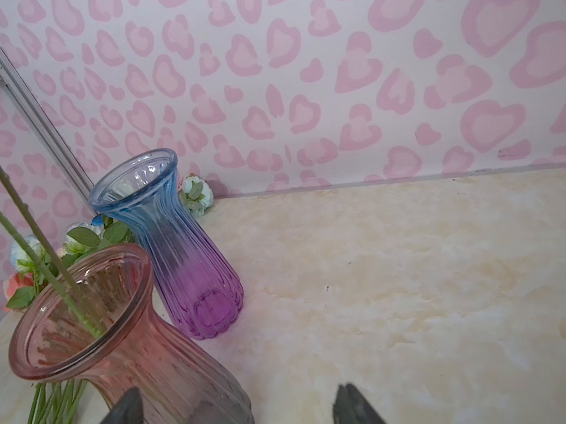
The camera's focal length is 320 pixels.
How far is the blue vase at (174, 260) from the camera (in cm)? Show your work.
True span ≈ 23.5 cm
Edges: (124, 161), (213, 337)
Apparent span = sqrt((213 - 124)^2 + (337 - 161)^2) = 197 px
Depth = focal length * true span / apparent span = 320 * 23.5 / 197 = 38.2 cm
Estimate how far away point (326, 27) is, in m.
0.46
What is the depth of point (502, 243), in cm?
37.1
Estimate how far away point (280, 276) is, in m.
0.46
